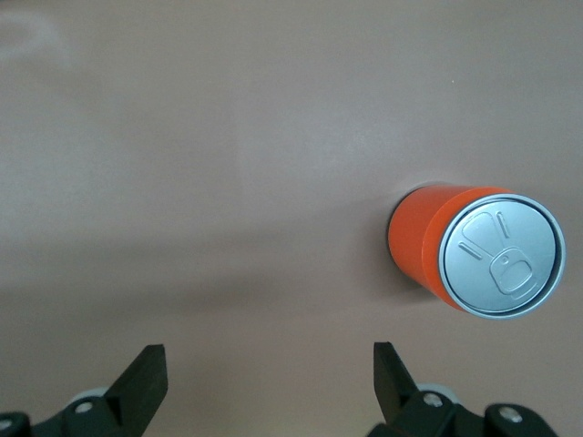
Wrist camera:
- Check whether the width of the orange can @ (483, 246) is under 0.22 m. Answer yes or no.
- yes
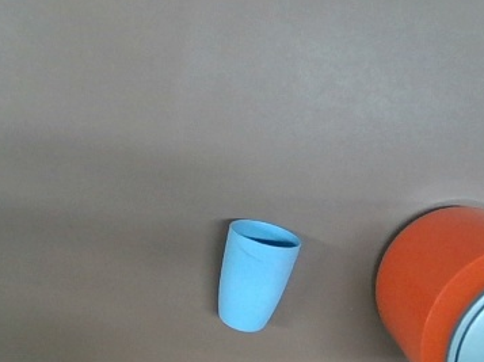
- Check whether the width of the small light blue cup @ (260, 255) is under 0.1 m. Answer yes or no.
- yes
